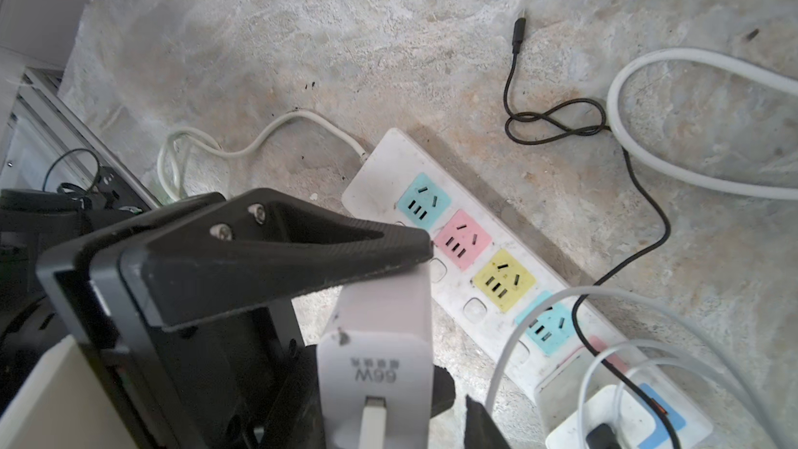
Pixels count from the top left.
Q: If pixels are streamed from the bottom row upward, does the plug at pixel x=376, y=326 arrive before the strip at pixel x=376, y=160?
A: yes
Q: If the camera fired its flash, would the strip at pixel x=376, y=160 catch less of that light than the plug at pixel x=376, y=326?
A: yes
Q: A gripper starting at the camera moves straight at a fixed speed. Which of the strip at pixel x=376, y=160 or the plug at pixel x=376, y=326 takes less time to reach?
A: the plug
